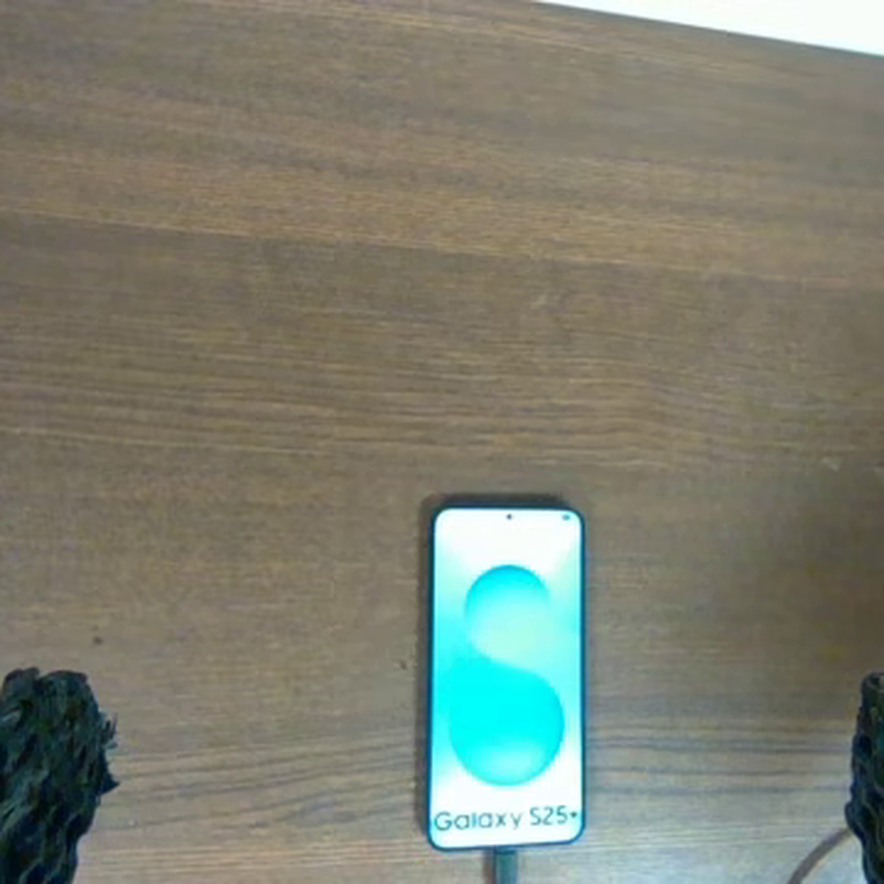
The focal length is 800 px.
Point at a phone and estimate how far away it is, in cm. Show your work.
Position in the image: (504, 732)
Opposite edges: (430, 676), (583, 676)
Size in pixels = 583 - 430 = 153 px
True size ≈ 7.3 cm
Distance from the camera = focal length × true size / size in pixels = 800 × 7.3 / 153 = 38.2 cm
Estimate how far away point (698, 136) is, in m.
0.45
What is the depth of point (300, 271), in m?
0.39
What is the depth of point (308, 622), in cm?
37.0
